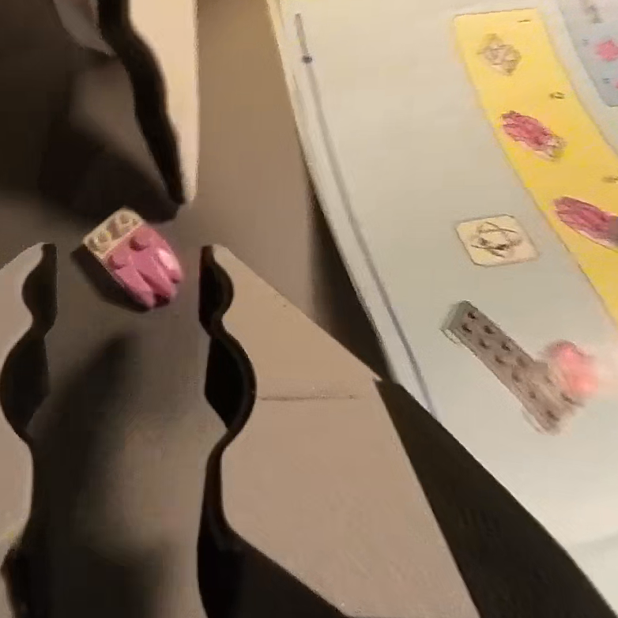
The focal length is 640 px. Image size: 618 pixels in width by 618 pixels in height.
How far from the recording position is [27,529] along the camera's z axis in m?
0.07

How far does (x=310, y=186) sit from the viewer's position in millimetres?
192

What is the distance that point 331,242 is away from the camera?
0.620 feet

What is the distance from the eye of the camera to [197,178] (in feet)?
0.60

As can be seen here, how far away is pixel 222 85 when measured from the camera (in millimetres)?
194

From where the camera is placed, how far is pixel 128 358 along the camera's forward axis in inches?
6.42

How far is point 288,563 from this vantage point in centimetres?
7.0

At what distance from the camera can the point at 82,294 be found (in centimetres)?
16.4
